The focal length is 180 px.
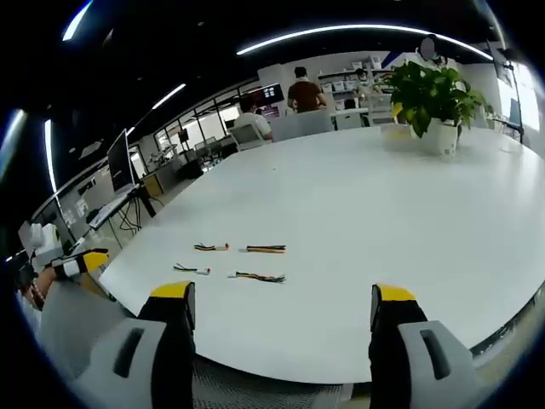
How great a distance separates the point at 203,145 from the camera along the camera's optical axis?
5150 mm

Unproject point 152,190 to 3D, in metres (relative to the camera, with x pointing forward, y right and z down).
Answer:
(4.070, -3.498, -0.477)

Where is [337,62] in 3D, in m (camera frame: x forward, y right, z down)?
(3.777, 1.685, -4.220)

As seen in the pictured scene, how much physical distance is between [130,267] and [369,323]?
54.3 cm

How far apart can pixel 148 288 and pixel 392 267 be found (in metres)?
0.430

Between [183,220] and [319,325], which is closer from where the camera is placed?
[319,325]

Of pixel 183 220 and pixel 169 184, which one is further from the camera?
pixel 169 184

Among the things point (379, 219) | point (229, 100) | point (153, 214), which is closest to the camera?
point (379, 219)

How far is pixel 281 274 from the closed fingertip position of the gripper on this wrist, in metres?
0.121

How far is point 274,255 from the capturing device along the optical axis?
0.279m

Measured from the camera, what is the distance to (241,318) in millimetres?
193

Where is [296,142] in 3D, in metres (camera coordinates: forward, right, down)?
(0.988, 0.098, -0.374)

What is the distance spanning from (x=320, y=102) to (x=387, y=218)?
250.8cm

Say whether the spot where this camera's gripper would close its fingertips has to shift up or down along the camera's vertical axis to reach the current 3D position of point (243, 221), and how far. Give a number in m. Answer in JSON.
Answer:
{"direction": "up", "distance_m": 0.025}

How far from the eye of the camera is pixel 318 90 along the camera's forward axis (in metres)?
2.120

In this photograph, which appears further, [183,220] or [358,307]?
[183,220]

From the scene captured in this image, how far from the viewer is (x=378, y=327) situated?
0.215 feet

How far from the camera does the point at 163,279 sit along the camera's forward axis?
0.285 metres

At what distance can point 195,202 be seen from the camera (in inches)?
23.88

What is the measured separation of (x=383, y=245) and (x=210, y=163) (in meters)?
5.501

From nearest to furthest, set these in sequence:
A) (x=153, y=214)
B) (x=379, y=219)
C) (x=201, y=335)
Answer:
(x=201, y=335) → (x=379, y=219) → (x=153, y=214)

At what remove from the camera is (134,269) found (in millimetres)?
336

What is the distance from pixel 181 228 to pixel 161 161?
5.296 m

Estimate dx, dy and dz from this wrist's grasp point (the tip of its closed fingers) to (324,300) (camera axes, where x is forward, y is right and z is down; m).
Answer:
(0.060, 0.042, 0.054)

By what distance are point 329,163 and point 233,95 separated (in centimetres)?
600.4

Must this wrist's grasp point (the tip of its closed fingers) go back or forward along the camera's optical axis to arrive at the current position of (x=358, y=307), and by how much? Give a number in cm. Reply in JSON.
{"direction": "forward", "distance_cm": 3.8}

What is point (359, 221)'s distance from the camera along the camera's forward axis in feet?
0.945
